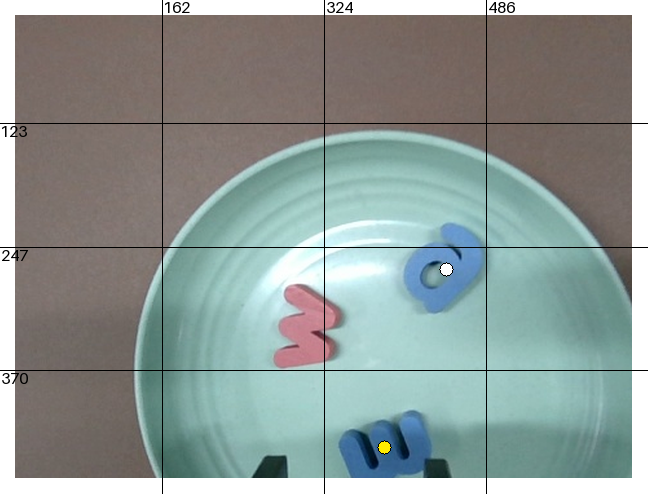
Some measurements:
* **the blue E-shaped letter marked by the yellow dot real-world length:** 1.5 inches
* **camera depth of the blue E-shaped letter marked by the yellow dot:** 8.3 inches
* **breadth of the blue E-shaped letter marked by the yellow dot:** 1.0 inches
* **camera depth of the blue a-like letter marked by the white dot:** 7.9 inches
